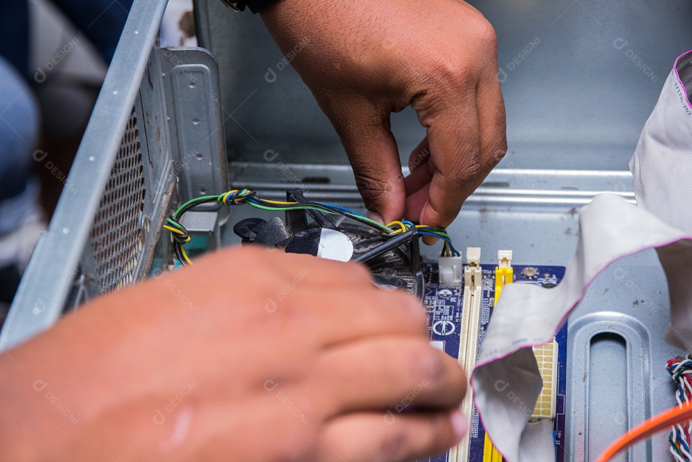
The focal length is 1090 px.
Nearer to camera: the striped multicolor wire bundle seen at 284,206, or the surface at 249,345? The surface at 249,345 is in front.
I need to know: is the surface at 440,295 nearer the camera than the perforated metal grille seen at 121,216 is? No.
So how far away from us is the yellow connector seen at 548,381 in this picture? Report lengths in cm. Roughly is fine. Roughly 57 centimetres from the viewpoint.
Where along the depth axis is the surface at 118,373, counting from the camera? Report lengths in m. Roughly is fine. Roughly 0.38 metres.
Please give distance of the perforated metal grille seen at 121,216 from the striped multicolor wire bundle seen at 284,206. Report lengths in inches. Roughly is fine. Roughly 4 inches.
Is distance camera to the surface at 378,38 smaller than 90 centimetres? Yes.
